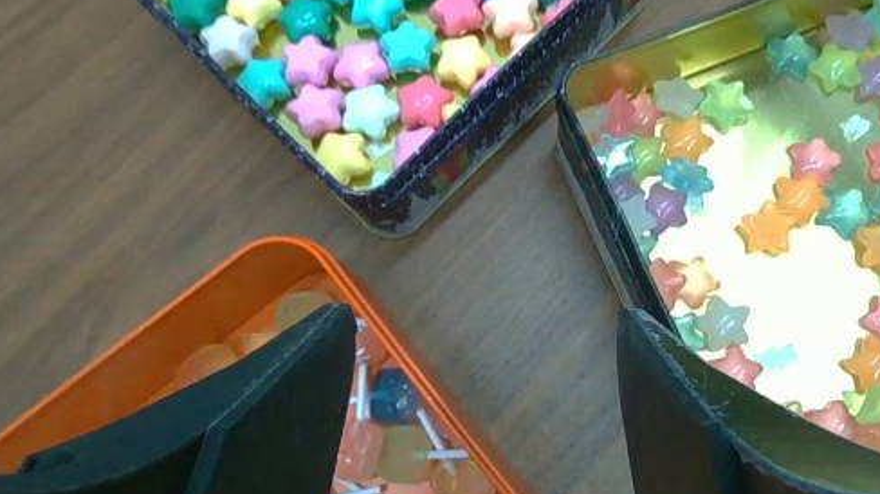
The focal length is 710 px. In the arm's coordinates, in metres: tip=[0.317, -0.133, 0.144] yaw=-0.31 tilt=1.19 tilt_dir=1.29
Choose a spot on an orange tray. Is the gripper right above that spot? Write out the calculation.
Orange tray: pixel (229, 305)
Where the gripper would land: (523, 386)
Gap right in the picture ≈ -0.105 m
Gap up in the picture ≈ 0.026 m
Picture right, in the arm's axes = (cos(yaw), sin(yaw)) = (cos(-0.31), sin(-0.31)) = (0.952, -0.305)
Picture up, in the arm's axes = (-sin(yaw), cos(yaw)) = (0.305, 0.952)
Move = gap right * picture right + gap up * picture up = -0.105 * (0.952, -0.305) + 0.026 * (0.305, 0.952) = (-0.092, 0.057) m
Target = tip + move = (0.317, -0.133) + (-0.092, 0.057) = (0.225, -0.076) m
Distance to move = sqrt((-0.092)^2 + 0.057^2) = 0.108 m
Lined up (within 0.02 m)? 0.108 >= 0.02, so no
